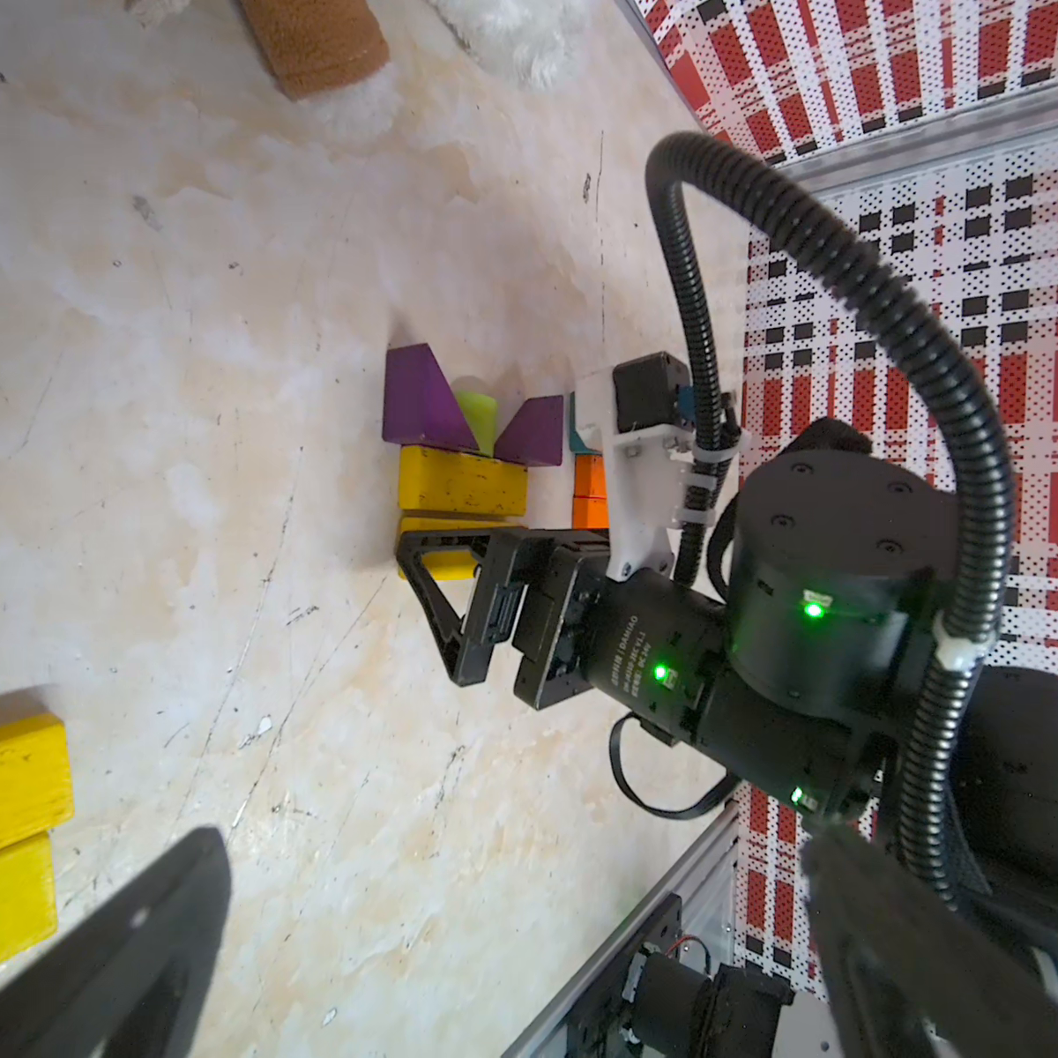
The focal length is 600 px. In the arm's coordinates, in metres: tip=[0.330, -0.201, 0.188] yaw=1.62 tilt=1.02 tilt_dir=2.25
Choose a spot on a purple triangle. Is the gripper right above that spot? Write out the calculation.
Purple triangle: pixel (420, 403)
Where the gripper would land: (103, 703)
Error right in the image ≈ 0.113 m
Error up in the image ≈ 0.113 m
Image right, in the arm's axes = (cos(yaw), sin(yaw)) = (cos(1.62), sin(1.62)) = (-0.049, 0.999)
Image up, in the arm's axes = (-sin(yaw), cos(yaw)) = (-0.999, -0.049)
Move = error right · image right + error up · image up = 0.113 · (-0.049, 0.999) + 0.113 · (-0.999, -0.049) = (-0.118, 0.107) m
New position = tip + move = (0.330, -0.201) + (-0.118, 0.107) = (0.212, -0.094) m
Distance to move = √((-0.118)² + 0.107²) = 0.159 m
Lined up (within 0.02 m)? 0.159 ≥ 0.02, so no
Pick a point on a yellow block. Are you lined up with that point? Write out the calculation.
Yellow block: pixel (460, 482)
Where the gripper would land: (103, 703)
Error right in the image ≈ 0.152 m
Error up in the image ≈ 0.083 m
Image right, in the arm's axes = (cos(yaw), sin(yaw)) = (cos(1.62), sin(1.62)) = (-0.049, 0.999)
Image up, in the arm's axes = (-sin(yaw), cos(yaw)) = (-0.999, -0.049)
Move = error right · image right + error up · image up = 0.152 · (-0.049, 0.999) + 0.083 · (-0.999, -0.049) = (-0.090, 0.148) m
New position = tip + move = (0.330, -0.201) + (-0.090, 0.148) = (0.240, -0.053) m
Distance to move = √((-0.090)² + 0.148²) = 0.173 m
Lined up (within 0.02 m)? 0.173 ≥ 0.02, so no
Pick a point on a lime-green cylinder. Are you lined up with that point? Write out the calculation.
Lime-green cylinder: pixel (478, 425)
Where the gripper would land: (103, 703)
Error right in the image ≈ 0.164 m
Error up in the image ≈ 0.112 m
Image right, in the arm's axes = (cos(yaw), sin(yaw)) = (cos(1.62), sin(1.62)) = (-0.049, 0.999)
Image up, in the arm's axes = (-sin(yaw), cos(yaw)) = (-0.999, -0.049)
Move = error right · image right + error up · image up = 0.164 · (-0.049, 0.999) + 0.112 · (-0.999, -0.049) = (-0.120, 0.158) m
New position = tip + move = (0.330, -0.201) + (-0.120, 0.158) = (0.210, -0.043) m
Distance to move = √((-0.120)² + 0.158²) = 0.198 m
Lined up (within 0.02 m)? 0.198 ≥ 0.02, so no
